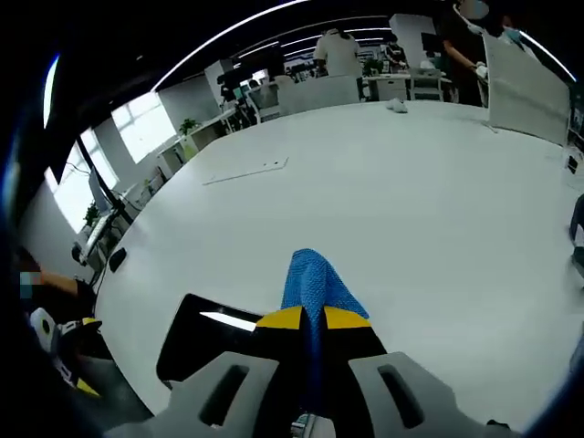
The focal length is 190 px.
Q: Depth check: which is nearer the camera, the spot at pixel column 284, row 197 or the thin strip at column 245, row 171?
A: The spot at pixel column 284, row 197 is closer to the camera.
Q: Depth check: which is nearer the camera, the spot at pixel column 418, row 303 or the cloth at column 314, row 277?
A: The cloth at column 314, row 277 is closer to the camera.
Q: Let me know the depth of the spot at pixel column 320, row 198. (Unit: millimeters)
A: It's roughly 333 mm from the lens.
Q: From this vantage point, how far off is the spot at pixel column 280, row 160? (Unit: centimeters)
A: Estimated at 50.3 cm.
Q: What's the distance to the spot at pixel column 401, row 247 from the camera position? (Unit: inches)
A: Maybe 8.6 in.
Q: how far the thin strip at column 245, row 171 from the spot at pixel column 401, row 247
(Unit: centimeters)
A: It's about 45.4 cm.
